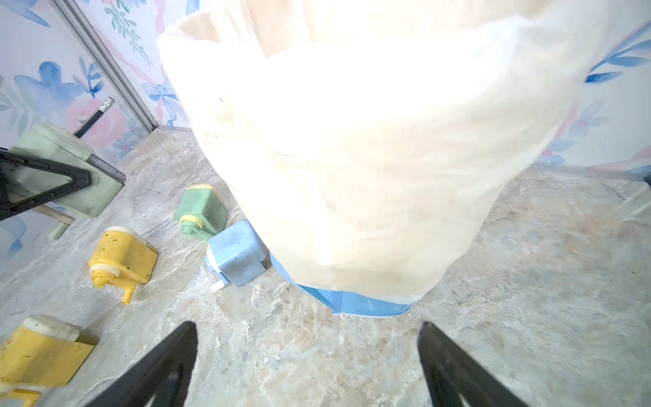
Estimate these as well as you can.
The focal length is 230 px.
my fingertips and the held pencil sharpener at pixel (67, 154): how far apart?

31.0cm.

